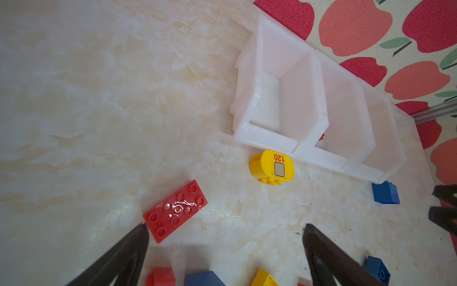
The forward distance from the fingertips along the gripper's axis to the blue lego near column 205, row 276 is 3 centimeters.
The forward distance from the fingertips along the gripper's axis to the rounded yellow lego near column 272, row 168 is 13 centimeters.
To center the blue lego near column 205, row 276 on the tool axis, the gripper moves 2 centimeters left and 11 centimeters down.
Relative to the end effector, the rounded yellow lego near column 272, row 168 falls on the right.
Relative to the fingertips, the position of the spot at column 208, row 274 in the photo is lower.
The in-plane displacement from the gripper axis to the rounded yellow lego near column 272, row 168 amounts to 7 centimeters right and 5 centimeters down.
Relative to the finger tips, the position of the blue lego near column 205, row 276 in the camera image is lower.
